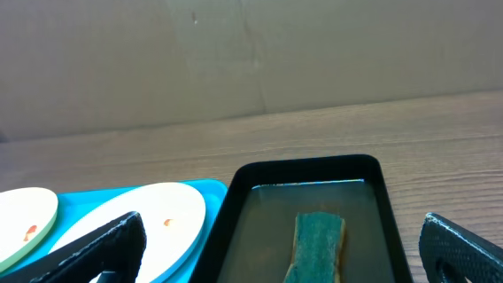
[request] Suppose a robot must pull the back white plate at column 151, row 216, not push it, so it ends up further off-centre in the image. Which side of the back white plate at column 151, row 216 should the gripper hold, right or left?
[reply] Left.
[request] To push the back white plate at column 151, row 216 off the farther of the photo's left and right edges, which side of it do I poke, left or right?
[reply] Left.
